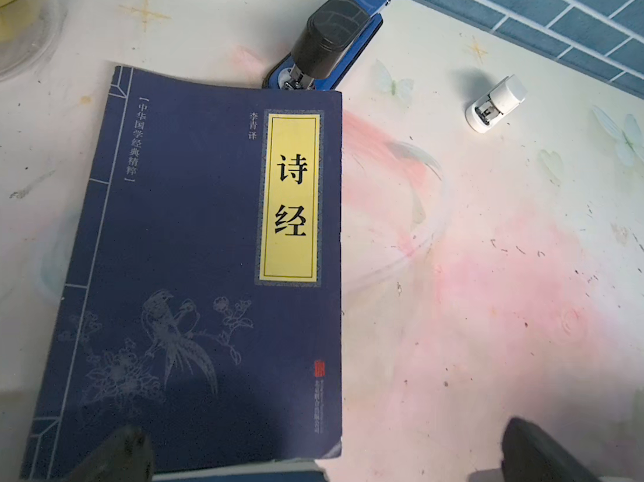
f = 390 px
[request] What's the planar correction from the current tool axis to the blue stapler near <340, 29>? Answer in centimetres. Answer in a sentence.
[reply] Correction is 0.8 cm to the right and 7.1 cm up.
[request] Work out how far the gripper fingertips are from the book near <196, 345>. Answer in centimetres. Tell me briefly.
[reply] About 10.6 cm straight-line.
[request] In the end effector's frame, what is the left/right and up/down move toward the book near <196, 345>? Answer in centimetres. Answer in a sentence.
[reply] Aligning the claw with the book near <196, 345> in the tool frame takes 6.0 cm to the left and 4.8 cm down.
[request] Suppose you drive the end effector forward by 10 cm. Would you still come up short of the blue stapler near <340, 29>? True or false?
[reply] True.
